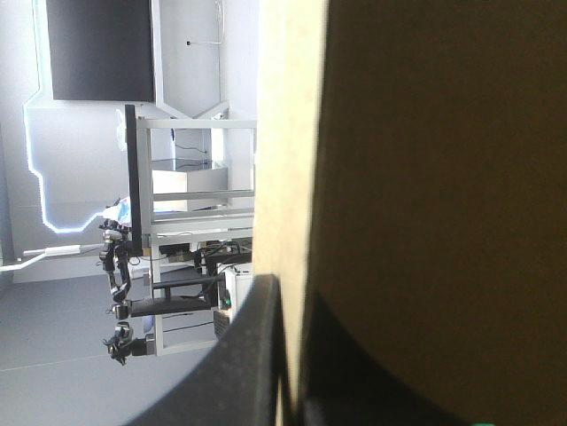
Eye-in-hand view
Looking through the camera, the spot at pixel 119,262 is about 2.90 m away.
The camera's distance to the spot at pixel 219,394 comes out to 0.07 m.
Of the spot at pixel 59,215 and the spot at pixel 253,302, the one with the larger depth is the spot at pixel 59,215.
Along the camera's viewing axis, the spot at pixel 287,310 is 0.10 m out.
From the lens, the spot at pixel 176,335 is about 3.44 m away.
The spot at pixel 32,203 is at a depth of 4.94 m.
The real-world distance between the spot at pixel 59,215 and the spot at pixel 176,335 is approximately 2.42 m.
